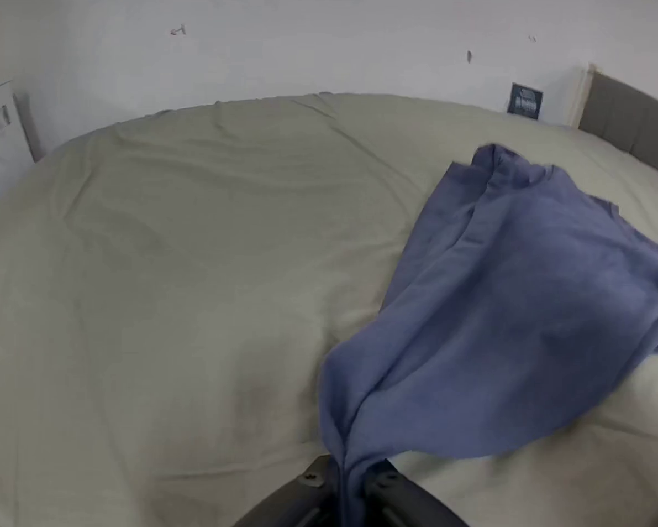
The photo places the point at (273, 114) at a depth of 67 centimeters.
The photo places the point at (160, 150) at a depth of 51 centimeters.
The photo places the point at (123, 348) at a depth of 20 centimeters.
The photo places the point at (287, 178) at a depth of 39 centimeters.
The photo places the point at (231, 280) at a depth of 25 centimeters.
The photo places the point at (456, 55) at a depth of 95 centimeters.
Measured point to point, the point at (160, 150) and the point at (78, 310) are 39 centimeters apart.
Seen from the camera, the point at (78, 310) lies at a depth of 23 centimeters.
